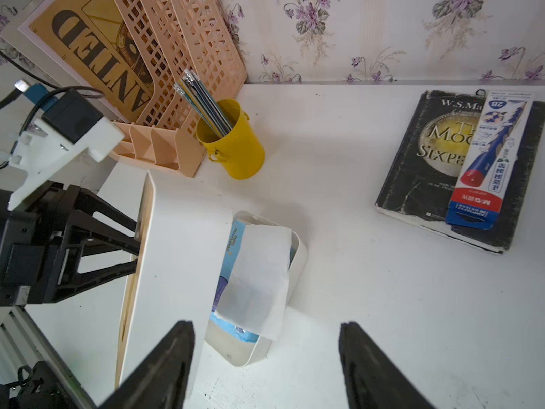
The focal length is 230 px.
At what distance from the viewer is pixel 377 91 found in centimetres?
46.1

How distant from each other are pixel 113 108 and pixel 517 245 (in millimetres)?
737

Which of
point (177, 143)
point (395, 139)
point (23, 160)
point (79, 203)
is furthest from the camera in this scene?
point (177, 143)

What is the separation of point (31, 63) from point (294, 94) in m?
0.590

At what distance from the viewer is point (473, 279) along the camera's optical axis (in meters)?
0.298

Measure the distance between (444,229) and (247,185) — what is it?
326 mm

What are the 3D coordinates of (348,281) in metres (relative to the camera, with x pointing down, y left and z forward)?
(0.104, -0.109, 0.339)

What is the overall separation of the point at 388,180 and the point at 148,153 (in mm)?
538

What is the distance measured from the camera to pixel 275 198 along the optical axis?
0.436m

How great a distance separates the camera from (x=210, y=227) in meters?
0.167

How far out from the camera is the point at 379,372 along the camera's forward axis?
2.71 inches

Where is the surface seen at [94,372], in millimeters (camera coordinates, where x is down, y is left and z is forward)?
(288, 329, 408)

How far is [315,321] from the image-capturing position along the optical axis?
1.087 ft

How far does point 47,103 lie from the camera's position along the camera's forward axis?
162 millimetres

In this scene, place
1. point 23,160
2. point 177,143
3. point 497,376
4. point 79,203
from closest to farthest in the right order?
point 23,160, point 79,203, point 497,376, point 177,143

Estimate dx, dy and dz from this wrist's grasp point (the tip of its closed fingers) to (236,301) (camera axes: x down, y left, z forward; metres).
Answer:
(0.073, 0.045, 0.216)

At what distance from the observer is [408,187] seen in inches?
13.78

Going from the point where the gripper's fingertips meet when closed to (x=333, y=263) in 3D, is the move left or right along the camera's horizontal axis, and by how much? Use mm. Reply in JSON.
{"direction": "right", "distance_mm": 96}

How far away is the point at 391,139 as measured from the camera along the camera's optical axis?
41.0 centimetres

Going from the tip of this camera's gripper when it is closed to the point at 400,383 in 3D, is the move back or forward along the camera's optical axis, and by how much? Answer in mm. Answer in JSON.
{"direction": "back", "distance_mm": 30}

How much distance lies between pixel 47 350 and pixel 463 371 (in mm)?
726

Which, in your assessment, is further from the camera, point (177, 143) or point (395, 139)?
point (177, 143)

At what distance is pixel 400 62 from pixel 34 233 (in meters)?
0.584

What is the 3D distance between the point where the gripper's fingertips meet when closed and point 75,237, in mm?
166

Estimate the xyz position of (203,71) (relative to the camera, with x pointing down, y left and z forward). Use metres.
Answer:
(-0.271, 0.152, 0.491)

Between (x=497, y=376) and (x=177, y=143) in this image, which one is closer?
(x=497, y=376)

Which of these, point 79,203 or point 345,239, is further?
point 345,239
